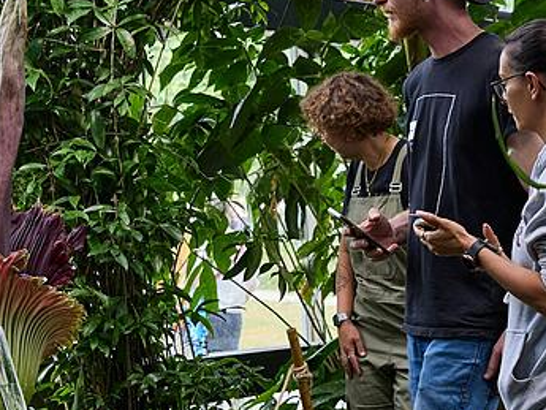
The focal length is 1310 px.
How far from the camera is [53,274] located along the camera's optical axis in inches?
90.8

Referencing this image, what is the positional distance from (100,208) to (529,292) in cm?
130

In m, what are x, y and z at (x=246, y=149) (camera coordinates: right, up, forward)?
(-0.07, 0.15, 3.57)

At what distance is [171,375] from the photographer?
327cm

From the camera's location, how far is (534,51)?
213 cm

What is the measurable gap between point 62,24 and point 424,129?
41.7 inches

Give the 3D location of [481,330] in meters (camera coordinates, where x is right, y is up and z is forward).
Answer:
(0.39, -0.23, 2.43)

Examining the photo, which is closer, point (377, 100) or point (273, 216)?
point (377, 100)

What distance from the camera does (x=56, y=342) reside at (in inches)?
92.0

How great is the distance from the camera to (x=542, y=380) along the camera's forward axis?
6.56 ft

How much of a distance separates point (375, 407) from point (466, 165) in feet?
2.41

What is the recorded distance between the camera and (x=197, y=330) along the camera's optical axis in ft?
21.6

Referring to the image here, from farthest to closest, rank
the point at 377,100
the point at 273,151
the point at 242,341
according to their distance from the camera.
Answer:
the point at 242,341, the point at 273,151, the point at 377,100

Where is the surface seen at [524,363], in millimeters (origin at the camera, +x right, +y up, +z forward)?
(397, -250, 2050)

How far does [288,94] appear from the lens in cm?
357

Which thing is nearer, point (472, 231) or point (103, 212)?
point (472, 231)

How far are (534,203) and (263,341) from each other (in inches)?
211

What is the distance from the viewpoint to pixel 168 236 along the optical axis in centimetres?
321

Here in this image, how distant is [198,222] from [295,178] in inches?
18.8

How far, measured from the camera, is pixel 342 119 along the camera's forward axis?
2.95 m

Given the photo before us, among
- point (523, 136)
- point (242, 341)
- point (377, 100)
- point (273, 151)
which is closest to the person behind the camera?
point (523, 136)

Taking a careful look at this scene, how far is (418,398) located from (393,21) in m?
0.78
